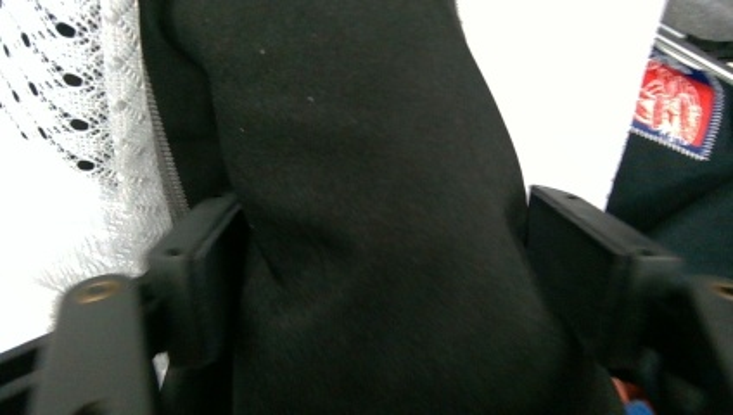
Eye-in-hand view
> Estimate depth: the garment at column 372, row 215. Measure in millimeters. Reply in plain English.
From the lens, the garment at column 372, row 215 is about 75 mm away.
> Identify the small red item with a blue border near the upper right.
It is a stitched patch or label on dark fabric.
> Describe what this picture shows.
A close-up of black fabric bunched between two dark gripper fingers, with white perforated or lacy material on the left and more white and dark fabric on the right.
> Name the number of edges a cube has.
Twelve edges
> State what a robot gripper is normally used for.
Grasping and moving objects
